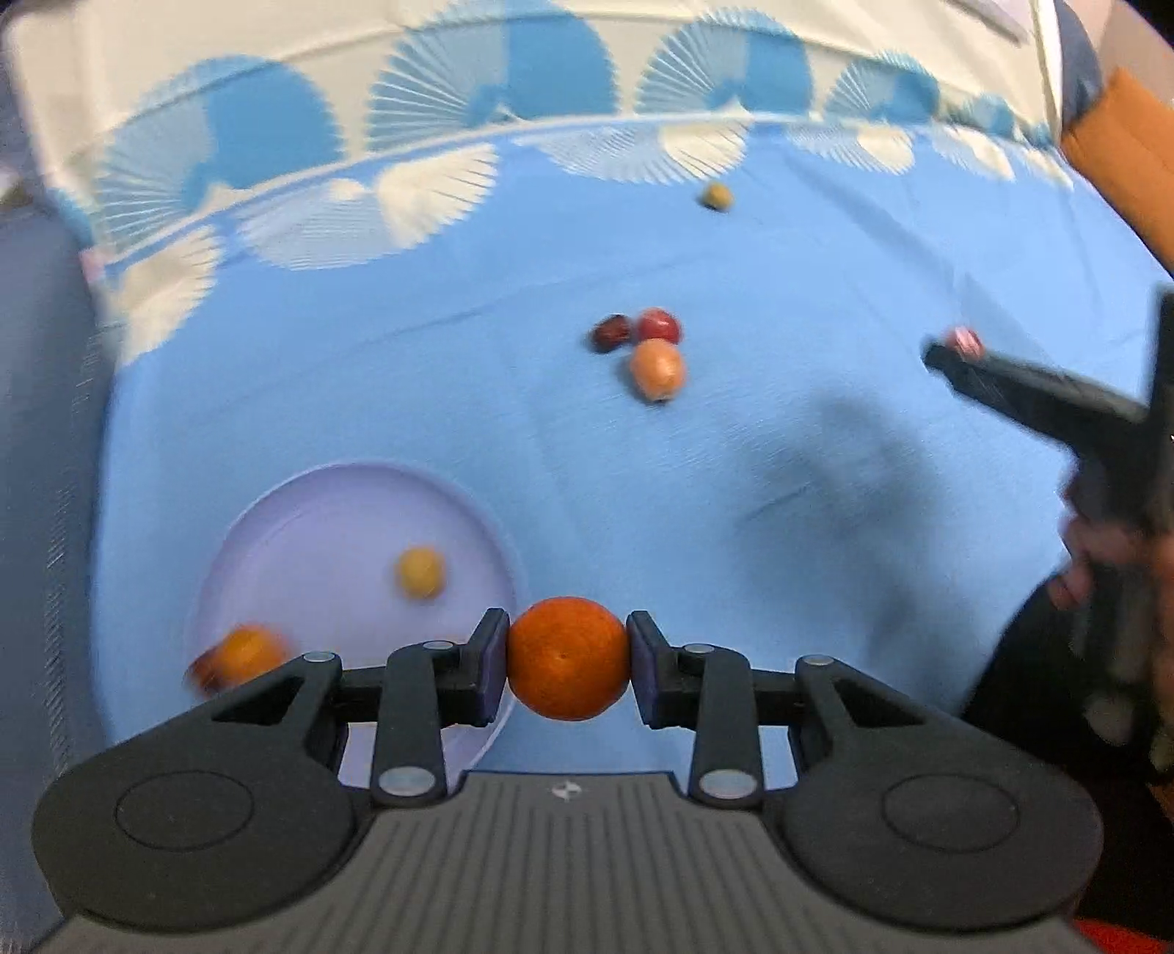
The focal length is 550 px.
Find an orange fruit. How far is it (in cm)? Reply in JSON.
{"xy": [569, 657], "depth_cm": 12.3}
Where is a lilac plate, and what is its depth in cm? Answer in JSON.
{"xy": [303, 564], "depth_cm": 28.8}
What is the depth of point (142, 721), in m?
0.23
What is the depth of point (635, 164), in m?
0.49
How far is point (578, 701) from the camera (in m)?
0.12
